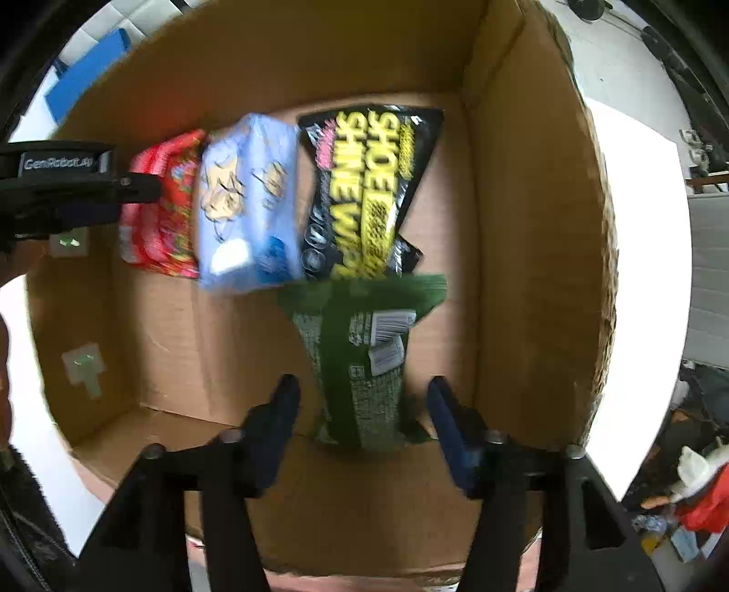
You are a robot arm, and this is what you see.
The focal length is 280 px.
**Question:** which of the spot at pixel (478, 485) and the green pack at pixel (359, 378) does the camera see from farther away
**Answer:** the green pack at pixel (359, 378)

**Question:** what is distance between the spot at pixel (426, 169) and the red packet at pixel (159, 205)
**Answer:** around 16.7 cm

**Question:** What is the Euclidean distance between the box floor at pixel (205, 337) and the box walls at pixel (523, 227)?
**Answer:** around 21.4 cm

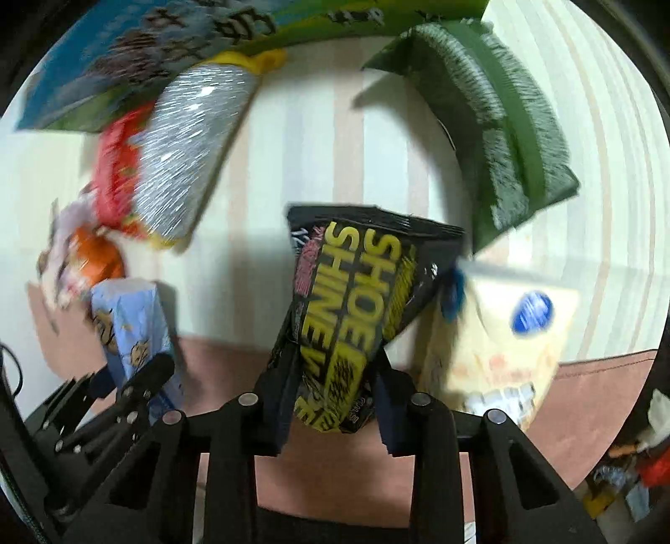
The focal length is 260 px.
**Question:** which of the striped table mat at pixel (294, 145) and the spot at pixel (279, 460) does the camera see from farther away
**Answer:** the spot at pixel (279, 460)

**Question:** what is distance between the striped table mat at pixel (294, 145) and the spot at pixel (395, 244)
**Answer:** around 6.0 cm

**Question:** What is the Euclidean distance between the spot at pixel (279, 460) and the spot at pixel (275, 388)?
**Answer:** around 9.6 cm

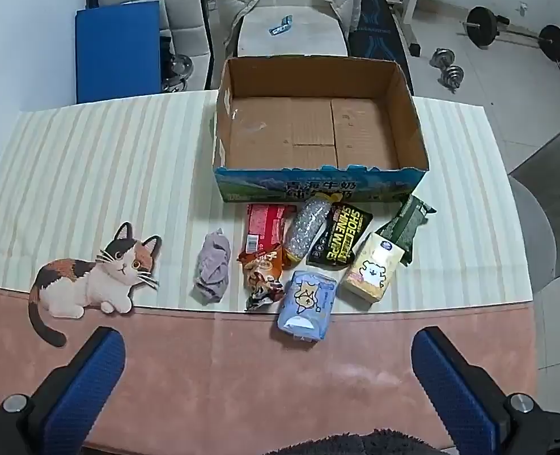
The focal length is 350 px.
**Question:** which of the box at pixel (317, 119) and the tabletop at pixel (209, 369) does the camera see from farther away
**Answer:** the box

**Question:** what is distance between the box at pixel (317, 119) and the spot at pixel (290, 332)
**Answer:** around 40.1 cm

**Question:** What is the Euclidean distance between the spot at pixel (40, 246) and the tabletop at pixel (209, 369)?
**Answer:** around 40.8 cm

